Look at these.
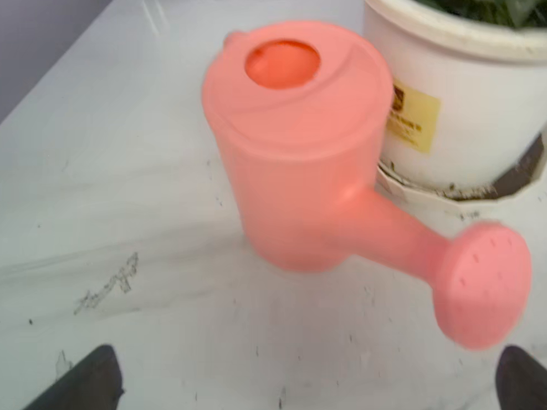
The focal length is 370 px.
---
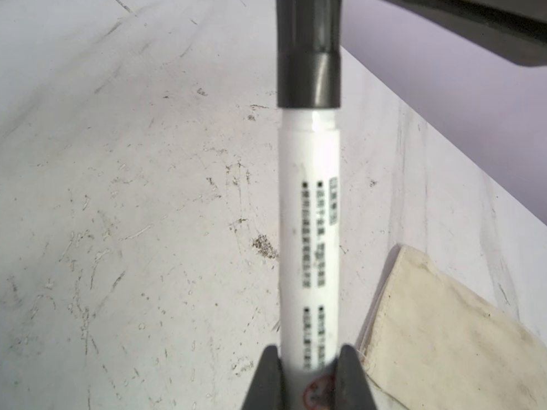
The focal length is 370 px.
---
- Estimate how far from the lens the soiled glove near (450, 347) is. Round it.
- 31 centimeters.
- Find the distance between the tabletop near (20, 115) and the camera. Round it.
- 30 centimeters.
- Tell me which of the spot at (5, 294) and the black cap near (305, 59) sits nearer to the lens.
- The black cap near (305, 59).
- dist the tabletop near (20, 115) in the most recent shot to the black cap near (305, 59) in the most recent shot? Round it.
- 30 centimeters.
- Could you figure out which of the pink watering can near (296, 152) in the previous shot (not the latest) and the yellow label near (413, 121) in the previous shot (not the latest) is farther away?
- The yellow label.
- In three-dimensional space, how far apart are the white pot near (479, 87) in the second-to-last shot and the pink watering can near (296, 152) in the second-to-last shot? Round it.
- 10 centimeters.
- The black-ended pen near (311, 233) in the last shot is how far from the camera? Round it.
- 7 centimeters.
